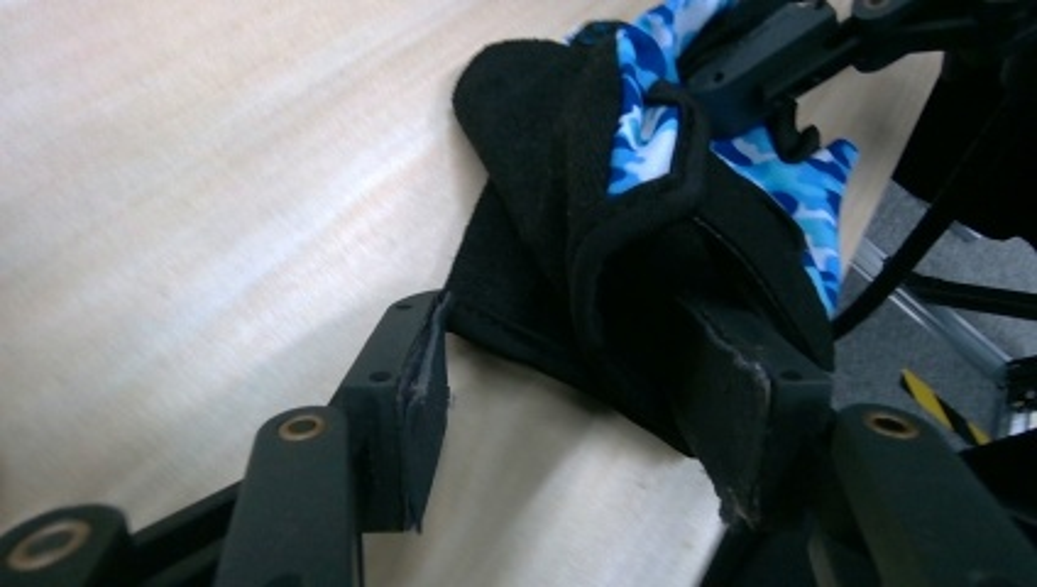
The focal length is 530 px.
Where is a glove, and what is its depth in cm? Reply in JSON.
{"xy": [654, 289], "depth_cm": 9.3}
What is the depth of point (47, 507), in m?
0.083
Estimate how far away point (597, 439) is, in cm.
11.7
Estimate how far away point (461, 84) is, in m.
0.137
